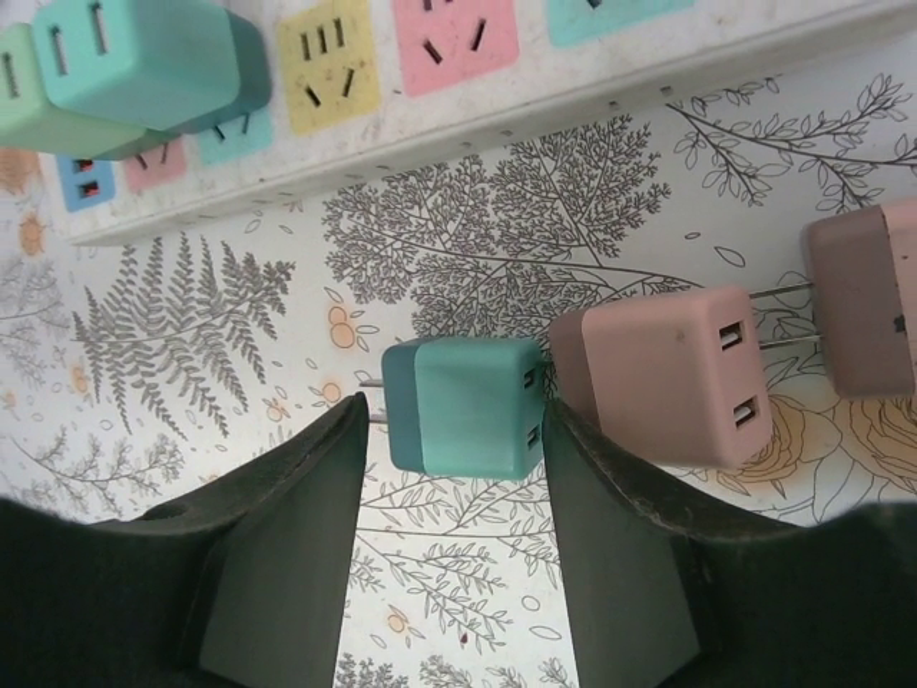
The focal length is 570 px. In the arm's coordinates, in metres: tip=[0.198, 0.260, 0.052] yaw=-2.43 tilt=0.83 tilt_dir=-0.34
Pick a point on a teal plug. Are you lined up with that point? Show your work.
Teal plug: pixel (466, 409)
Going straight down, the gripper lands at: (481, 400)
Error right in the picture ≈ -0.005 m
Error up in the picture ≈ -0.004 m
Picture right, in the arm's axes = (cos(yaw), sin(yaw)) = (cos(-2.43), sin(-2.43)) = (-0.757, -0.653)
Picture up, in the arm's axes = (-sin(yaw), cos(yaw)) = (0.653, -0.757)
Move = error right × picture right + error up × picture up = -0.005 × (-0.757, -0.653) + (-0.004) × (0.653, -0.757) = (0.001, 0.006) m
Goal = tip + move = (0.198, 0.260) + (0.001, 0.006) = (0.199, 0.266) m
Length of the move = √(0.001² + 0.006²) = 0.006 m
Lined up (within 0.02 m)? 0.006 < 0.02, so yes
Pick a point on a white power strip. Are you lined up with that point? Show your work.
White power strip: pixel (533, 43)
Going straight down, the gripper lands at: (481, 400)
Error right in the picture ≈ 0.015 m
Error up in the picture ≈ 0.093 m
Picture right, in the arm's axes = (cos(yaw), sin(yaw)) = (cos(-2.43), sin(-2.43)) = (-0.757, -0.653)
Picture up, in the arm's axes = (-sin(yaw), cos(yaw)) = (0.653, -0.757)
Move = error right × picture right + error up × picture up = 0.015 × (-0.757, -0.653) + 0.093 × (0.653, -0.757) = (0.049, -0.080) m
Goal = tip + move = (0.198, 0.260) + (0.049, -0.080) = (0.247, 0.180) m
Length of the move = √(0.049² + (-0.080)²) = 0.094 m
Lined up (within 0.02 m)? 0.094 ≥ 0.02, so no
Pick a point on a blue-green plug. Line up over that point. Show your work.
Blue-green plug: pixel (136, 58)
Going straight down, the gripper lands at: (481, 400)
Error right in the picture ≈ -0.070 m
Error up in the picture ≈ 0.089 m
Picture right, in the arm's axes = (cos(yaw), sin(yaw)) = (cos(-2.43), sin(-2.43)) = (-0.757, -0.653)
Picture up, in the arm's axes = (-sin(yaw), cos(yaw)) = (0.653, -0.757)
Move = error right × picture right + error up × picture up = -0.070 × (-0.757, -0.653) + 0.089 × (0.653, -0.757) = (0.111, -0.022) m
Goal = tip + move = (0.198, 0.260) + (0.111, -0.022) = (0.309, 0.238) m
Length of the move = √(0.111² + (-0.022)²) = 0.113 m
Already lined up (within 0.02 m)? 0.113 ≥ 0.02, so no
